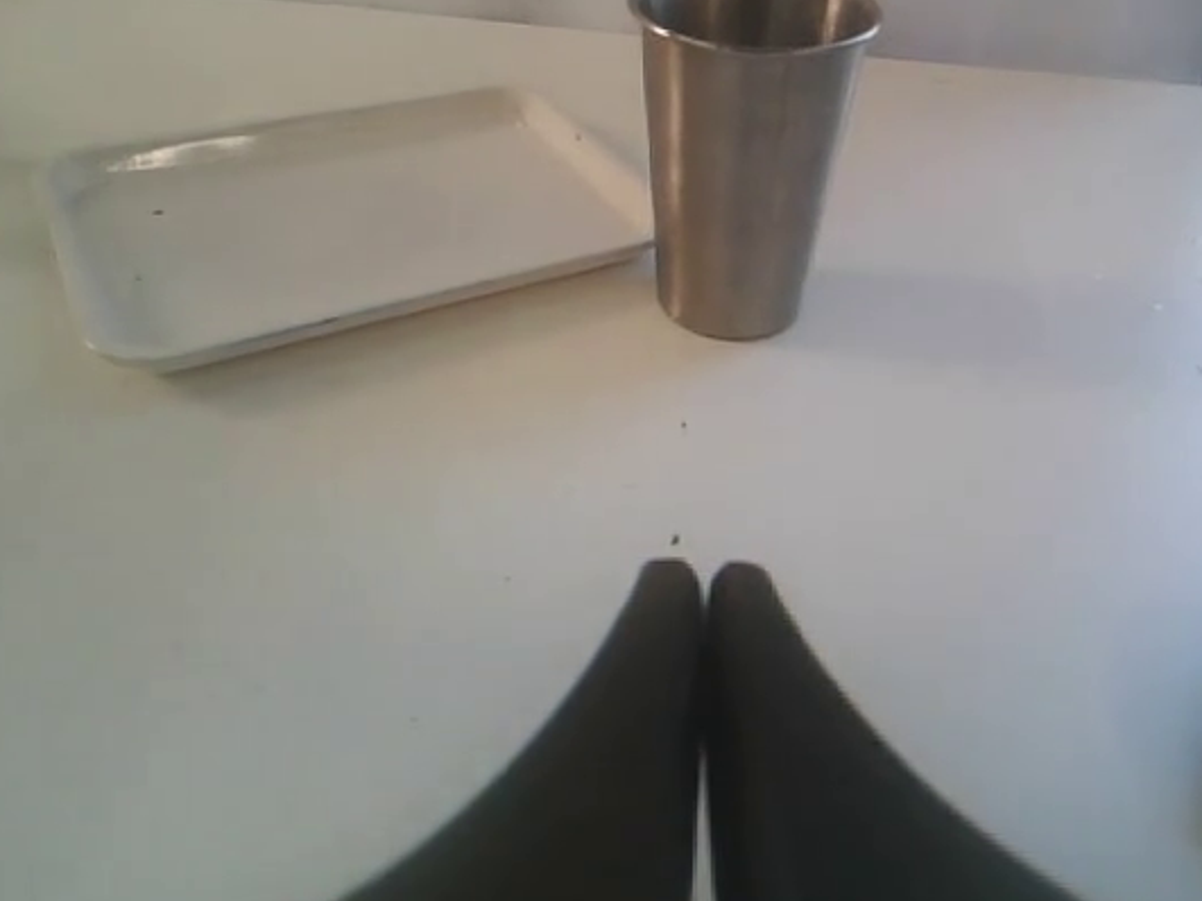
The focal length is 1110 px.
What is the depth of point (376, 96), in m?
0.648
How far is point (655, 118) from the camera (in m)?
0.403
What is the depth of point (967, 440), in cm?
41.1
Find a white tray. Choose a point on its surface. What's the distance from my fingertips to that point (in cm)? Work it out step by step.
Where the fingertips would meet: pixel (704, 690), depth ~ 12.0 cm
White tray: pixel (252, 238), depth ~ 50.4 cm
Forward = object depth - fingertip depth = 50.4 - 12.0 = 38.4 cm
Right of the fingertips ~ -19.8 cm
Down from the fingertips ~ -9.6 cm
Distance = sqrt(forward**2 + right**2 + down**2) = sqrt(38.4**2 + (-19.8)**2 + (-9.6)**2) = 44.3 cm
